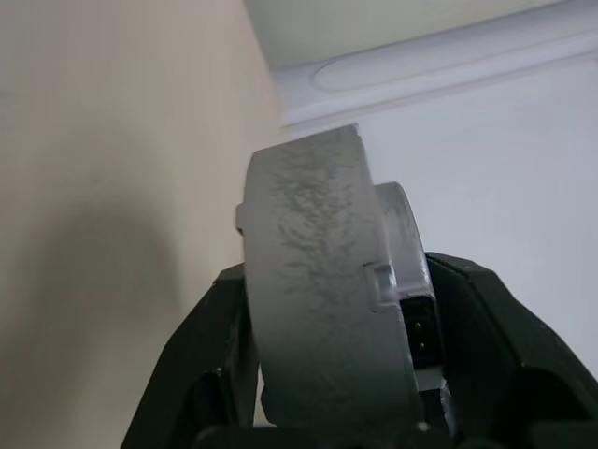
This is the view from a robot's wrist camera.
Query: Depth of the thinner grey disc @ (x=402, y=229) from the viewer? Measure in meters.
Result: ~0.080 m.
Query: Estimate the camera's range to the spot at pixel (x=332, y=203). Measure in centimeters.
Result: ~7.6 cm.
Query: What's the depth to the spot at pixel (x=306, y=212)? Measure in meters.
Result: ~0.076 m.
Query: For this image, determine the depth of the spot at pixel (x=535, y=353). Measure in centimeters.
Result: ~6.1 cm.
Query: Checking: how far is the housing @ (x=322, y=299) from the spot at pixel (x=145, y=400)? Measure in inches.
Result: ~1.4 in.
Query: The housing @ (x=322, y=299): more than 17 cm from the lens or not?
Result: Nope.
